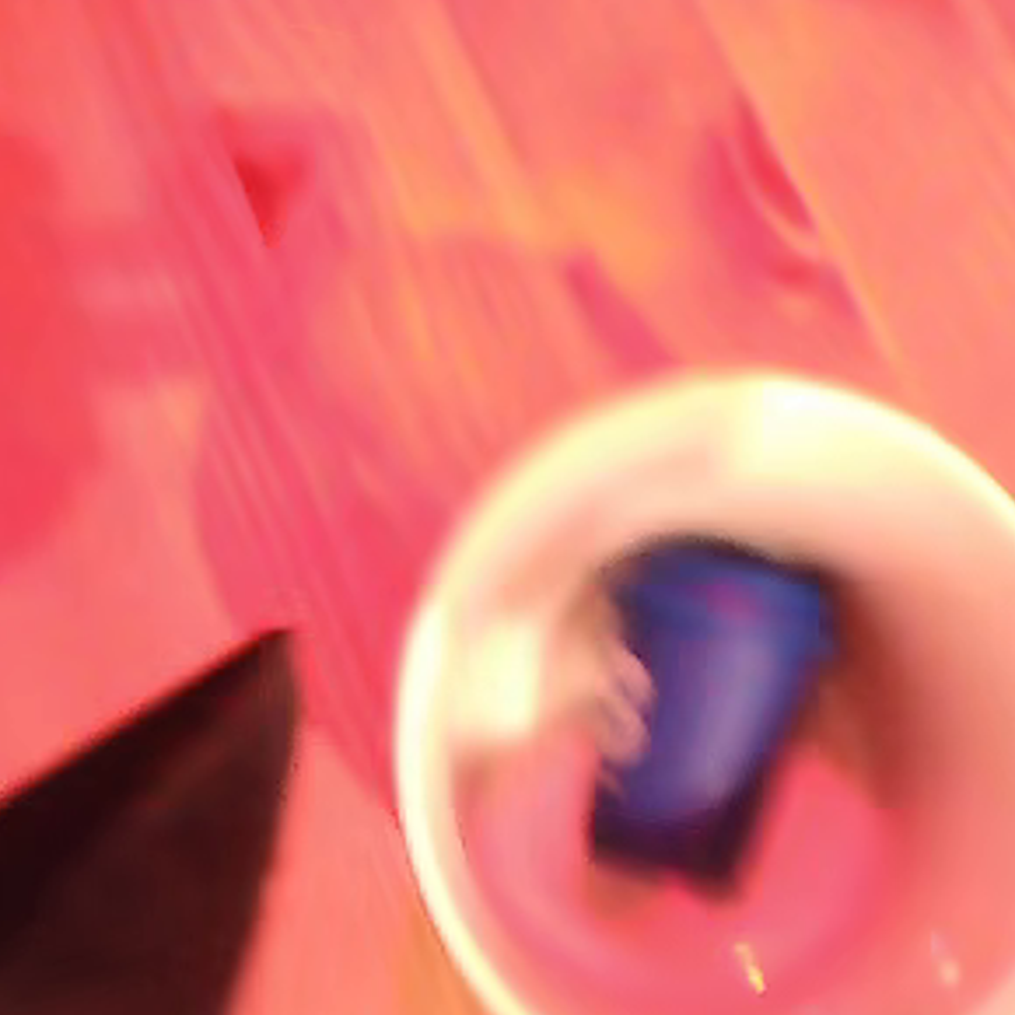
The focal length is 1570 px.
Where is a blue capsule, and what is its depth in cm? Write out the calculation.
Location: (701, 705)
Opposite edges: (658, 874), (744, 546)
Size in the image = √((744 - 658)² + (874 - 546)²) = 339 px
True size ≈ 4.6 cm
Distance from the camera = focal length · true size / size in the image = 1570 · 4.6 / 339 = 21.3 cm
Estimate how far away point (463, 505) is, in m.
0.263
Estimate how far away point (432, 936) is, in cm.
24.0
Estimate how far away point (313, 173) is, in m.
0.283
